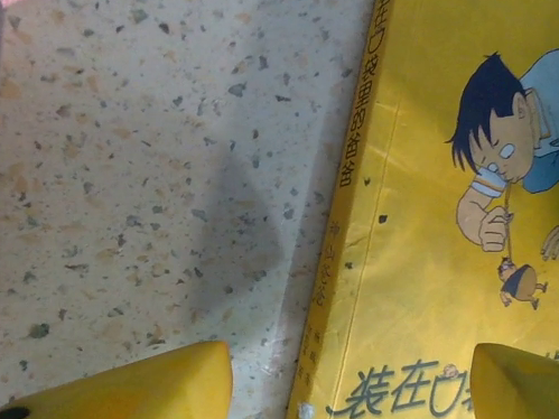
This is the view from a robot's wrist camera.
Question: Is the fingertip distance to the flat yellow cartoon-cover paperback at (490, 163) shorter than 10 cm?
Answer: yes

